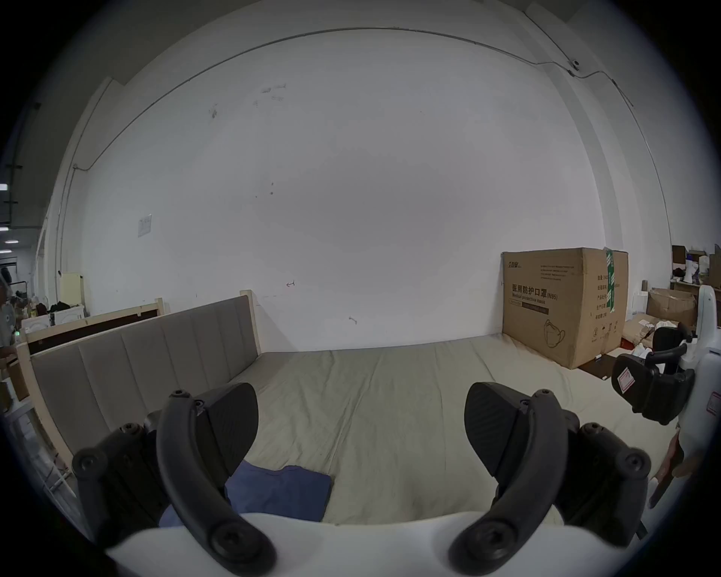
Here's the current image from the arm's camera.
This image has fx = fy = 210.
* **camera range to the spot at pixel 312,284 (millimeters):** 1141
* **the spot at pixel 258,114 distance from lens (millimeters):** 1034
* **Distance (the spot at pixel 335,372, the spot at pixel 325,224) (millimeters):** 753
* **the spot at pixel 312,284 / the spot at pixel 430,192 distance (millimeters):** 837
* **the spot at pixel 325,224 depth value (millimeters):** 1109
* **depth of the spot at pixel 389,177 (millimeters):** 1075
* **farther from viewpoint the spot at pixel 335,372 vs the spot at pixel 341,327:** spot at pixel 341,327
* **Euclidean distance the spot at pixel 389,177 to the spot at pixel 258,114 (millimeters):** 1044
